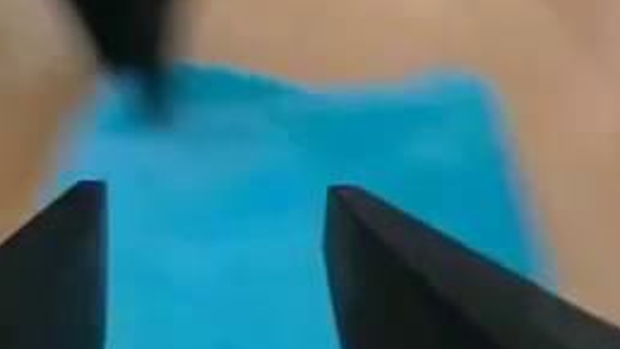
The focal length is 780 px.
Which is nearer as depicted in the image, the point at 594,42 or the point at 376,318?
the point at 376,318

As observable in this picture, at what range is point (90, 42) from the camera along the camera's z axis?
26.7cm

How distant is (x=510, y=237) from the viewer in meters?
0.28

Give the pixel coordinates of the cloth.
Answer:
(279,273)

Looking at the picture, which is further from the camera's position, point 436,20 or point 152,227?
point 436,20

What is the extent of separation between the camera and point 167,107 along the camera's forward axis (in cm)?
28.3

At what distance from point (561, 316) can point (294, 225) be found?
0.18 meters

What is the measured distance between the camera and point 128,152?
264 millimetres

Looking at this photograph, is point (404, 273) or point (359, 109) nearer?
point (404, 273)

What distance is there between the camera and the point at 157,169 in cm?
26.1

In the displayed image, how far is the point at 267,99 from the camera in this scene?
302 mm

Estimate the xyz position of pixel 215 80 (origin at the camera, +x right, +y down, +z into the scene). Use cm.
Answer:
(-3.7, -3.6, 30.2)

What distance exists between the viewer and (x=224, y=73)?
30.5 cm

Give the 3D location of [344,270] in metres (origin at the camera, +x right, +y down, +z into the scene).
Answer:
(0.004, 0.012, 0.104)

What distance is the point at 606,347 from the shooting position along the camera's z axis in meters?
0.07

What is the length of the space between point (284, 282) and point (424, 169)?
80 mm

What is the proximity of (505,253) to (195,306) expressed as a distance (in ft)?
0.36

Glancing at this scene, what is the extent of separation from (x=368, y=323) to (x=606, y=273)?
0.22m
